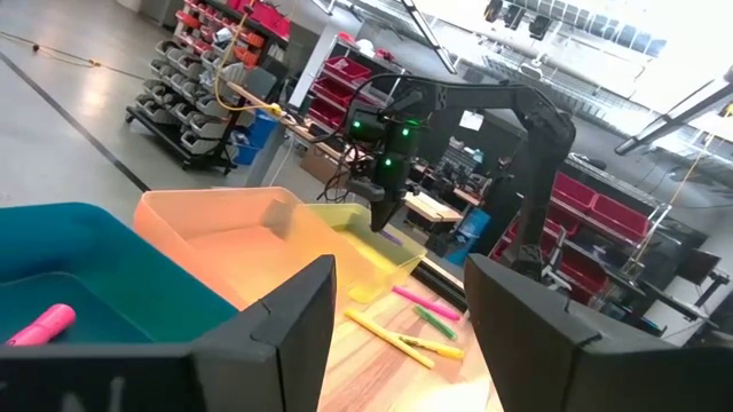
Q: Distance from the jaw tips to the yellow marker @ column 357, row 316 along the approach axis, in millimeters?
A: It's 328 mm.
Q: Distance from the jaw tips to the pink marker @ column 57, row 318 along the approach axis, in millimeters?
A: It's 120 mm.
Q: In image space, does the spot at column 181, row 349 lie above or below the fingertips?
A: The spot at column 181, row 349 appears below the fingertips in the shot.
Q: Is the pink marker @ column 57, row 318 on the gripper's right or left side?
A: Left, judging by the image.
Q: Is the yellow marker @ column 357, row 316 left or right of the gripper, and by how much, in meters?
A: Something like 0.027 m left.
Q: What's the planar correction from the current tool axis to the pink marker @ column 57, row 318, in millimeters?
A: Shift 231 mm left and 106 mm down.
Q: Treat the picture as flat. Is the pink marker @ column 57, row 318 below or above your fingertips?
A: In the picture, the pink marker @ column 57, row 318 is below the fingertips.
